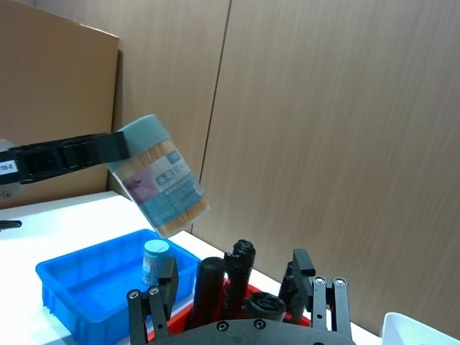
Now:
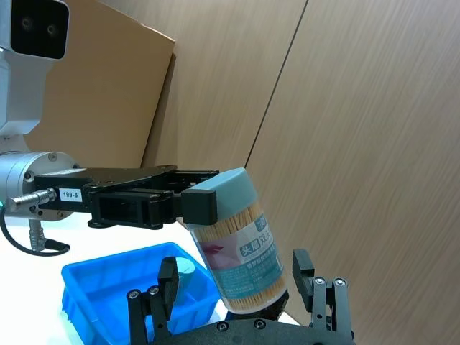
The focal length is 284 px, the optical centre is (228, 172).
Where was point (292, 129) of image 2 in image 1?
[242, 101]
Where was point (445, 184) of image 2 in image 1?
[380, 125]
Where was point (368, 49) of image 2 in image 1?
[296, 15]
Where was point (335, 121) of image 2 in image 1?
[278, 87]
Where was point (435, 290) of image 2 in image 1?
[387, 221]
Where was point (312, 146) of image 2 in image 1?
[262, 115]
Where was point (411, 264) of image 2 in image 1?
[364, 204]
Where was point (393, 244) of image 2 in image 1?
[347, 189]
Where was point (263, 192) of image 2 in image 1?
[226, 167]
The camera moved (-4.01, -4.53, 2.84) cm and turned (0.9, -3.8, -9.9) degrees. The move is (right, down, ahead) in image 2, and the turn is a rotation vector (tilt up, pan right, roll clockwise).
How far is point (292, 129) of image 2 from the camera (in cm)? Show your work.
In image 1: (242, 101)
Lens distortion: small
With the camera's turn undone = (242, 101) rotated by (-0.9, 3.8, 9.9) degrees = (272, 110)
Shift in x = 272 - 292 = -20 px
Pixels from centre = 272 - 228 = 44 px
Depth = (focal length * move right - pixels from centre * move ahead) / shift = (284 * (-4.01) - 44 * 2.84) / (-20) = (-1138.84 - 124.96) / (-20) = -1263.8 / (-20) = 63.2 cm
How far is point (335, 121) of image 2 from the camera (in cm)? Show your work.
In image 1: (278, 87)
Lens distortion: small
With the camera's turn undone = (278, 87) rotated by (-0.9, 3.8, 9.9) degrees = (311, 102)
Shift in x = 311 - 335 = -24 px
Pixels from centre = 311 - 228 = 83 px
Depth = (focal length * move right - pixels from centre * move ahead) / shift = (284 * (-4.01) - 83 * 2.84) / (-24) = (-1138.84 - 235.72) / (-24) = -1374.56 / (-24) = 57.3 cm
